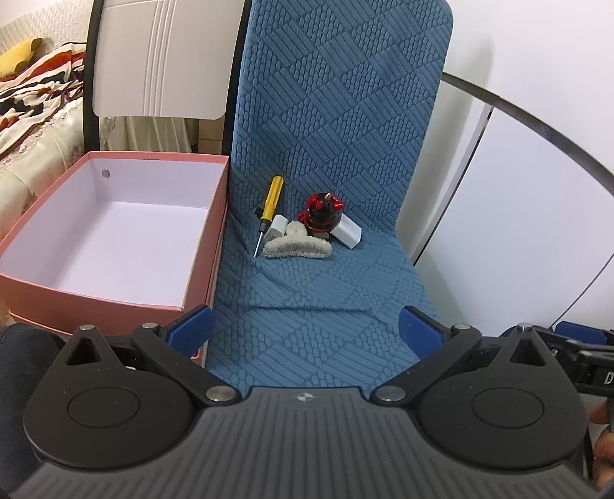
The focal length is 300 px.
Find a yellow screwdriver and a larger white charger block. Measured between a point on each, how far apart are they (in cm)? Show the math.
Yellow screwdriver: pixel (271, 204), depth ≈ 51.8 cm
Larger white charger block: pixel (347, 232), depth ≈ 55.0 cm
Gap in the image plane ≈ 14.7 cm
Depth gap = 55.0 − 51.8 = 3.2 cm
Distance = √(gap in the image plane² + depth gap²) = √(14.7² + 3.2²) = 15.0 cm
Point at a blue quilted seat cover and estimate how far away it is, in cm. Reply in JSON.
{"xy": [326, 292], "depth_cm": 47.0}
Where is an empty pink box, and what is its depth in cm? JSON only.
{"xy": [111, 230], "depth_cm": 45.5}
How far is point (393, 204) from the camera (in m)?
0.602
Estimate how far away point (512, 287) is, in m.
0.414
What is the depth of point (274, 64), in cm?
38.9
